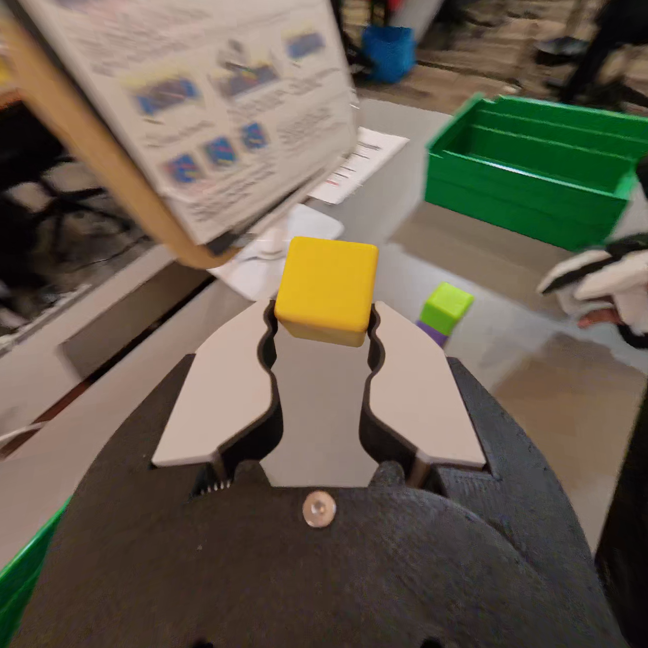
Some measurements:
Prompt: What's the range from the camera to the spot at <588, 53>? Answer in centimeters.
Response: Roughly 121.1 cm from the viewpoint.

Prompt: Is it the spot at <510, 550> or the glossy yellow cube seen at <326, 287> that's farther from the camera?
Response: That's the glossy yellow cube seen at <326, 287>.

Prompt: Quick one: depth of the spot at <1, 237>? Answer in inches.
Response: The camera is 58.9 in from the spot at <1, 237>.

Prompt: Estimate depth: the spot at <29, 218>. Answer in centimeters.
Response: About 163.3 cm from the camera.

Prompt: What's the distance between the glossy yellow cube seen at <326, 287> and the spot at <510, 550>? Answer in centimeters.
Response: It comes to 9.6 cm.

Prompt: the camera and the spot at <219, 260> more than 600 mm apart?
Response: no

